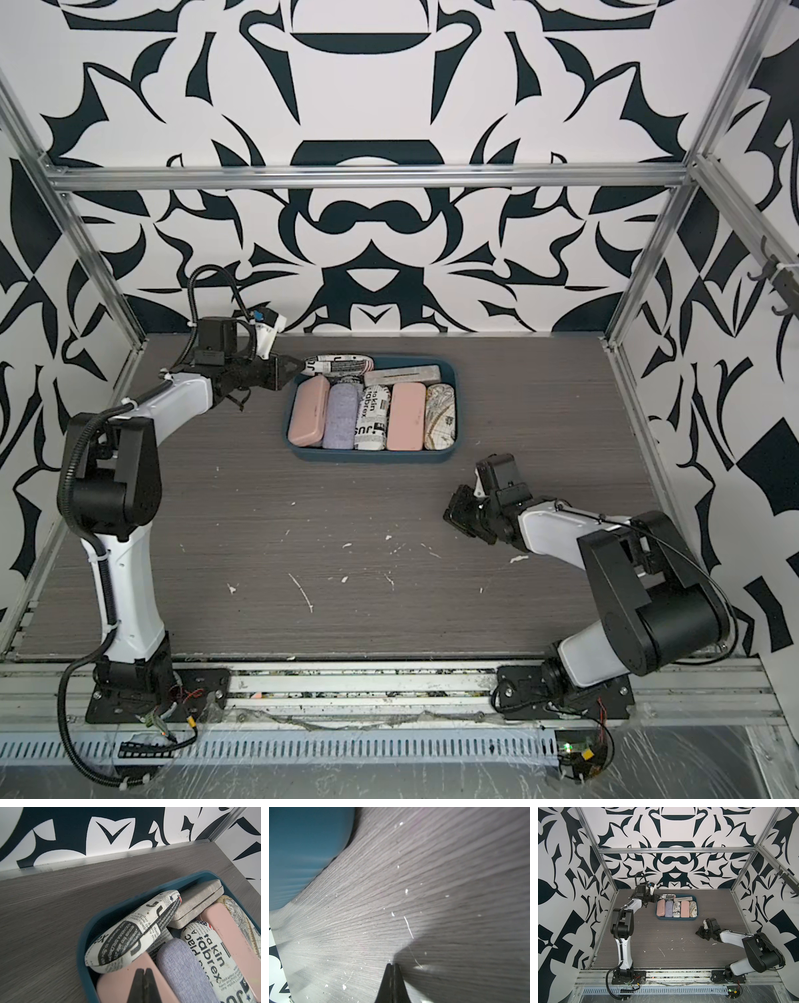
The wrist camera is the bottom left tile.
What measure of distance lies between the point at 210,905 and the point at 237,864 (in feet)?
1.760

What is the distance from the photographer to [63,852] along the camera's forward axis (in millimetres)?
260

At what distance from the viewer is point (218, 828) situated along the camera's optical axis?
585 mm

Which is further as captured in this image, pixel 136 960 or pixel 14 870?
pixel 14 870

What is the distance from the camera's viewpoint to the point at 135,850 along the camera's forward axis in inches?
14.28

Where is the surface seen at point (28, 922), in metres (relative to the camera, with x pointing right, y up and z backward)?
(-0.144, -0.023, -0.196)

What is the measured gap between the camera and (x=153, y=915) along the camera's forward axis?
0.469 ft

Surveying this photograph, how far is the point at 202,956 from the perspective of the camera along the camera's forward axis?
18.6 cm

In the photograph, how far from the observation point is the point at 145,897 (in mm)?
195

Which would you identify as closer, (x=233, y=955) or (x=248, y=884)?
(x=233, y=955)

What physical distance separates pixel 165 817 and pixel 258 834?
474mm

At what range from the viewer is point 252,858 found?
0.537 meters

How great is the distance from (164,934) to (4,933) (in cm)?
22.0

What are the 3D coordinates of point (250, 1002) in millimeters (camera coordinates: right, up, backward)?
(168, -129, -167)

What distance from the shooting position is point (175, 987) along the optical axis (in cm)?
14.7

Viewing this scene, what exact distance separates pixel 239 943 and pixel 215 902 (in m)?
0.086

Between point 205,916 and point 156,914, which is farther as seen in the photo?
point 205,916

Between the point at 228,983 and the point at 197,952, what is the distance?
56mm

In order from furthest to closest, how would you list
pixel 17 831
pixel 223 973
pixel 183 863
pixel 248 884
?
pixel 248 884, pixel 183 863, pixel 17 831, pixel 223 973

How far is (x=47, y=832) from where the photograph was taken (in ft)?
0.725

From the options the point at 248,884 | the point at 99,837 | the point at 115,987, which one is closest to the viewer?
the point at 115,987

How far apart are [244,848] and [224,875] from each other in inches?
8.66

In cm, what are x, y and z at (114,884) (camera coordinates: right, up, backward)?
(-3.3, 4.2, -28.1)
